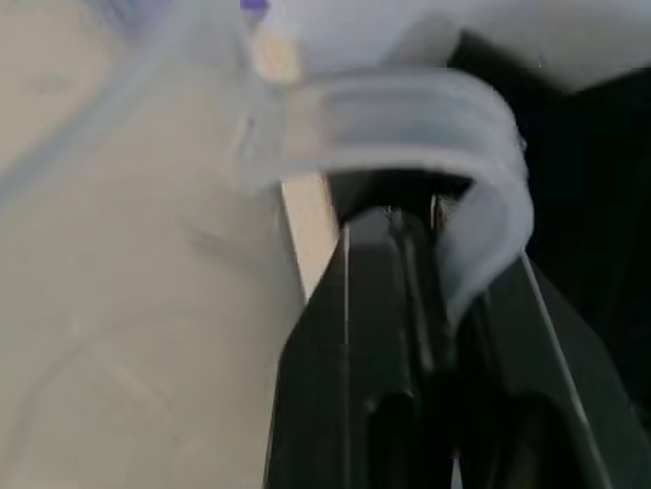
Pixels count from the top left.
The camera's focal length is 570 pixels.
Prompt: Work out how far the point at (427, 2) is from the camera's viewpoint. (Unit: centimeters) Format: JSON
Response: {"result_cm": 85.2}

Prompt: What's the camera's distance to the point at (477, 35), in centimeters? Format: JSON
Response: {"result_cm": 88.1}

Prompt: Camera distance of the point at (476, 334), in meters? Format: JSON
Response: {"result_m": 0.062}

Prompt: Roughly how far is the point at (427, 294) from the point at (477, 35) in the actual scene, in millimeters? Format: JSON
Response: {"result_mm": 915}

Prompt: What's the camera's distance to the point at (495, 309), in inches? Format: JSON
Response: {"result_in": 2.5}

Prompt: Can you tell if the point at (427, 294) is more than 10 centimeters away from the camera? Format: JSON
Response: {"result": false}

